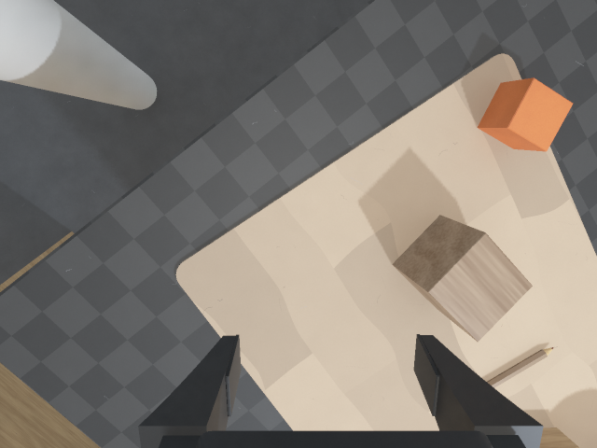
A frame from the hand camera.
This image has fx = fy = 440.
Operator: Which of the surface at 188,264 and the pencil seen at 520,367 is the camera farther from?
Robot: The farther one is the pencil seen at 520,367.
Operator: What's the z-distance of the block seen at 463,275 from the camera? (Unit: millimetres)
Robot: 289 mm, roughly.
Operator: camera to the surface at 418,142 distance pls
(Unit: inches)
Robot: 12.9 in.
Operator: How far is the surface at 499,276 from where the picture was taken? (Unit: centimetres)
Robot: 29.4 cm from the camera.
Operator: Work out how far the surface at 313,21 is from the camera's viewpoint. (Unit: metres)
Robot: The camera is 1.115 m from the surface at 313,21.
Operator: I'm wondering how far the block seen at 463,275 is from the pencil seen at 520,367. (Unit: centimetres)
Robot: roughly 15.4 cm
